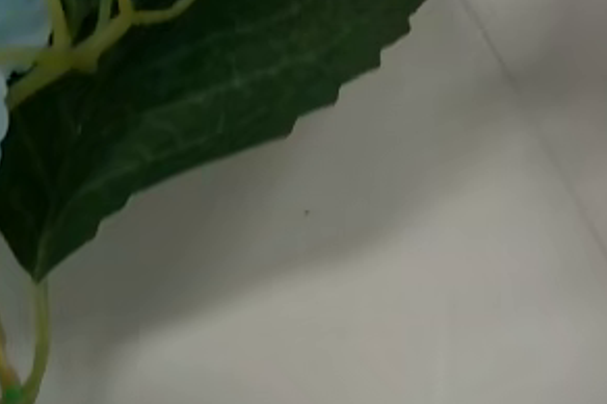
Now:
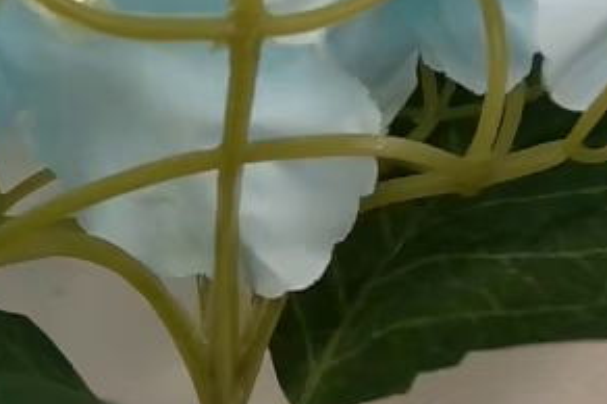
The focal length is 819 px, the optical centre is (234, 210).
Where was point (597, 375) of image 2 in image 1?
[396, 246]
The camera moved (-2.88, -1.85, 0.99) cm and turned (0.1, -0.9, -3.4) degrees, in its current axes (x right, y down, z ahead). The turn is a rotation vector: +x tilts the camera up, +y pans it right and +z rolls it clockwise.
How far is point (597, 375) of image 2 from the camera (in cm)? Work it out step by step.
In image 1: (396, 246)
Lens distortion: small
With the camera's turn undone = (396, 246) rotated by (-0.1, 0.9, 3.4) degrees = (407, 258)
Disparity in x = 407 - 597 = -190 px
Pixels from centre = 407 - 234 = 173 px
Depth = (focal length * move right - pixels from centre * move ahead) / disparity = (819 * (-2.88) - 173 * 0.99) / (-190) = (-2358.72 - 171.27) / (-190) = -2529.99 / (-190) = 13.3 cm
